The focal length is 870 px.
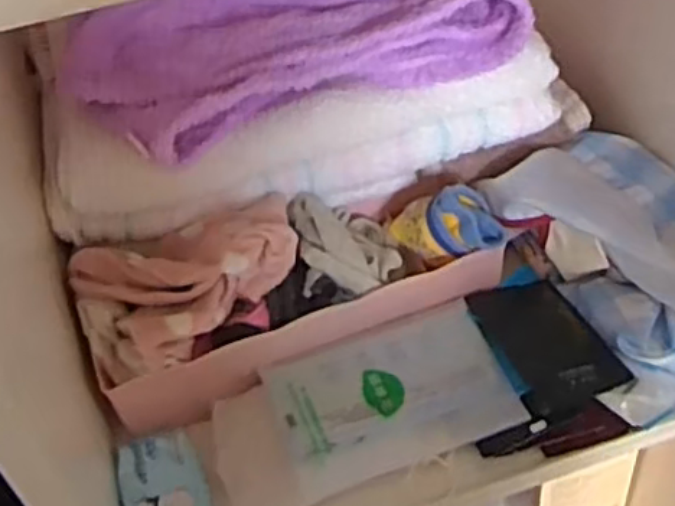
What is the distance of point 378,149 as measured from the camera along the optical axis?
0.568m

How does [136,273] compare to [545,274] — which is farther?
[545,274]

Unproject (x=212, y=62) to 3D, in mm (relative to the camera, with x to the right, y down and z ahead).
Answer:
(-78, -119, 543)

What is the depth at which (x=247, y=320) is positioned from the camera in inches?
21.00

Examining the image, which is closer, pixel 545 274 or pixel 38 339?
pixel 38 339

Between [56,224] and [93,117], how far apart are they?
72mm

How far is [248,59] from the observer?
0.540m

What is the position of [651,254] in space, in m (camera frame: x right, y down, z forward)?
(0.190, 0.001, 0.518)

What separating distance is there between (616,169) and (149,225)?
31.1 centimetres

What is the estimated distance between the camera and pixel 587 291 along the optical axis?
1.869 feet

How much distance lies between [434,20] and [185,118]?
165mm

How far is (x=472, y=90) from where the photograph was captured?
558 millimetres

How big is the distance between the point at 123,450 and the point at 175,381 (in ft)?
0.189

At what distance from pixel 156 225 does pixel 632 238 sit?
297 millimetres

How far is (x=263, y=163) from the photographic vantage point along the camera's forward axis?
1.815 feet

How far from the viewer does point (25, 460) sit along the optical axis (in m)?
0.501

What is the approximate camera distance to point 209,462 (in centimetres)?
52.5

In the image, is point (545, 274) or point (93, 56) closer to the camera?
point (93, 56)

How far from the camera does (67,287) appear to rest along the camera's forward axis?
0.541 m

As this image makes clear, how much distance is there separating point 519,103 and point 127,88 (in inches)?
10.06

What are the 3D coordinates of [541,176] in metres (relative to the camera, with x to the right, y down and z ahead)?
(0.133, -0.050, 0.561)
